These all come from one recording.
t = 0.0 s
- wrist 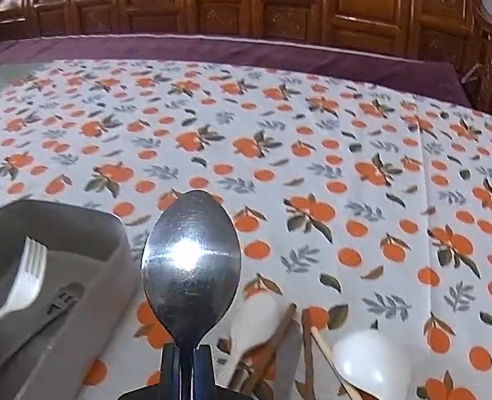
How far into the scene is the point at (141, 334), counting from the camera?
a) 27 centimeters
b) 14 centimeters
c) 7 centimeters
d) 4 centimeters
a
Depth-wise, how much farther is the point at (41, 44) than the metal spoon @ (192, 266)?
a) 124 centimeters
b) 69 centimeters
a
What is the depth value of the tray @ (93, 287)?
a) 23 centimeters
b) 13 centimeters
a
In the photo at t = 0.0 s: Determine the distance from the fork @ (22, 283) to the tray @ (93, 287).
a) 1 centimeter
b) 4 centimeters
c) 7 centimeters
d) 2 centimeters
c
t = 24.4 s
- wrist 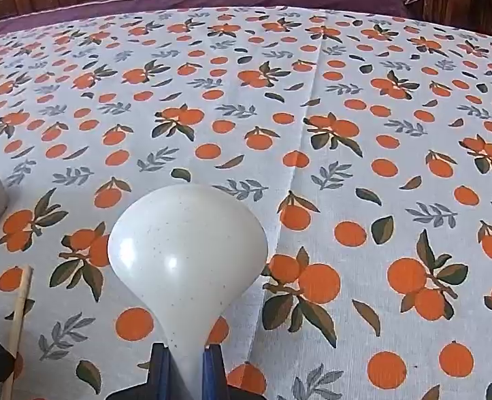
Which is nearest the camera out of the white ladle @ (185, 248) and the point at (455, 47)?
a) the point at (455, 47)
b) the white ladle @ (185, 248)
b
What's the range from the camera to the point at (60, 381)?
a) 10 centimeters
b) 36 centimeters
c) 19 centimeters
c
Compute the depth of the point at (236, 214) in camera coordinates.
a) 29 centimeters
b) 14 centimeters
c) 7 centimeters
b
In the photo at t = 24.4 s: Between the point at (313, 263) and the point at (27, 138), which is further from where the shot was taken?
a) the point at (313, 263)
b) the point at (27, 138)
b
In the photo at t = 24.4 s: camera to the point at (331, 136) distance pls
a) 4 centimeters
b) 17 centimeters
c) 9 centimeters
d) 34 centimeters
d
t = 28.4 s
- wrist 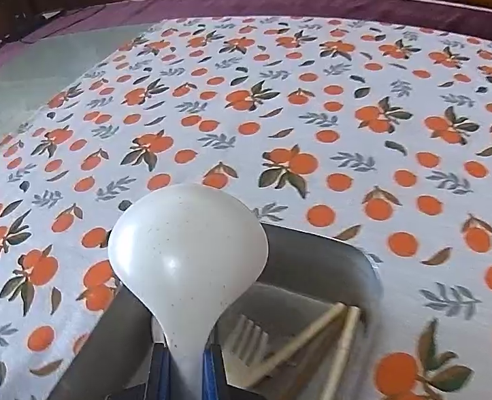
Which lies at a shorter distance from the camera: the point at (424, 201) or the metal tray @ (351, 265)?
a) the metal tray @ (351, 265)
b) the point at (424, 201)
a
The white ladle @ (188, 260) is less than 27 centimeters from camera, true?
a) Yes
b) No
a
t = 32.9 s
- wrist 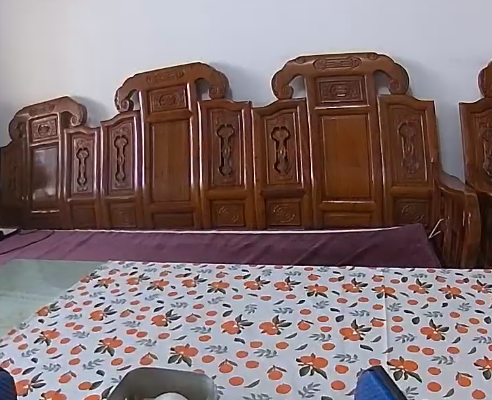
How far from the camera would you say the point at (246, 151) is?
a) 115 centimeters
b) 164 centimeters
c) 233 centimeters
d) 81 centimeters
b
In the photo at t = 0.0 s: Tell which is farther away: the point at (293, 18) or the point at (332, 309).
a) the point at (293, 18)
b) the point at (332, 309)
a
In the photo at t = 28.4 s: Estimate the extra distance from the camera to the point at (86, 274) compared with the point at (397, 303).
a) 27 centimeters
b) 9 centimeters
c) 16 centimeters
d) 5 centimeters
d
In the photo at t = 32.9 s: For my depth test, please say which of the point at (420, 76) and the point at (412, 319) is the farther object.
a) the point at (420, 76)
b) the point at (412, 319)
a
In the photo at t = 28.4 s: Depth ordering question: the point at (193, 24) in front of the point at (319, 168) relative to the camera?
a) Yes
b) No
b
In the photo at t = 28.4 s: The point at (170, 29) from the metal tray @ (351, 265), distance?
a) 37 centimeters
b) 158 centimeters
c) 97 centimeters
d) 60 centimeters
d
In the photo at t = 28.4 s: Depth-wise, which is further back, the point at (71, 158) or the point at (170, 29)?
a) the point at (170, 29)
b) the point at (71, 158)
a
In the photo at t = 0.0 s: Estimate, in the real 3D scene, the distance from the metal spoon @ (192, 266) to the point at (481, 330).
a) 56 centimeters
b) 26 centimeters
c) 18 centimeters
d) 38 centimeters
b
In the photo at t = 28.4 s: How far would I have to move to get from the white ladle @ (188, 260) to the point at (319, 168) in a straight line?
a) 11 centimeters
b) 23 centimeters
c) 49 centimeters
b
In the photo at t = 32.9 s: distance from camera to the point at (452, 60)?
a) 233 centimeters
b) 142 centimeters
b
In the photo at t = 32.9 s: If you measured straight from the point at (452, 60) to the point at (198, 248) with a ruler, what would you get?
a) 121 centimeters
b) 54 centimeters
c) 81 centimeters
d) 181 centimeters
a
